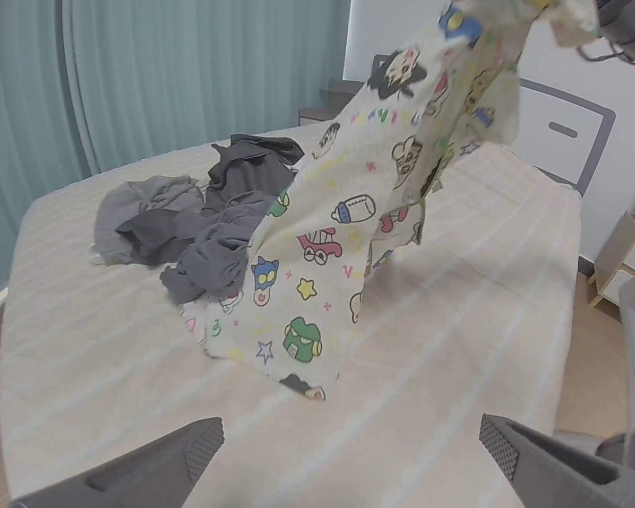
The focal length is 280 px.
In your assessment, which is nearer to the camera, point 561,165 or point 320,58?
point 561,165

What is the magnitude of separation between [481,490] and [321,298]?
0.844 ft

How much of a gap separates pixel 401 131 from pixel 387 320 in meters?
0.256

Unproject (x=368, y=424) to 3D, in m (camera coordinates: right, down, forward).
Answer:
(0.050, 0.176, 0.248)

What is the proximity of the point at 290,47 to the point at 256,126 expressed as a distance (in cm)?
54.4

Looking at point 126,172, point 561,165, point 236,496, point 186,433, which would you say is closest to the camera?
point 186,433

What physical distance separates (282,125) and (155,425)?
1870mm

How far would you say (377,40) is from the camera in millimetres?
1591

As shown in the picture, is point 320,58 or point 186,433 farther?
point 320,58

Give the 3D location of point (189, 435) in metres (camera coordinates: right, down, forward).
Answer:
(-0.044, 0.058, 0.076)

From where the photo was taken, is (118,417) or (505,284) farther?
(505,284)

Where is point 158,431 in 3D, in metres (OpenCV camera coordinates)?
(-0.178, 0.184, 0.241)

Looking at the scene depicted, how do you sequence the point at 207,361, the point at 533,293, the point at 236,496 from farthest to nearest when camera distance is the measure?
the point at 533,293 > the point at 207,361 > the point at 236,496

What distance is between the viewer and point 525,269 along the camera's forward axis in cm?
47.9

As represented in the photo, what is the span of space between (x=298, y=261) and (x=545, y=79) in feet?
5.255

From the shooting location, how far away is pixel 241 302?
1.065 ft

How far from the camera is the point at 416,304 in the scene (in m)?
0.395

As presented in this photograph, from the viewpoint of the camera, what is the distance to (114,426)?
0.782 ft

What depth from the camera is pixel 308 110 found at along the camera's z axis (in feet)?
6.322

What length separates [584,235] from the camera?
43.64 inches

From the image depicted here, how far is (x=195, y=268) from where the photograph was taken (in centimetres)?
35.3

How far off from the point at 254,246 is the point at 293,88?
72.65 inches

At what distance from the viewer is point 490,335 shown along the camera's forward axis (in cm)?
34.0
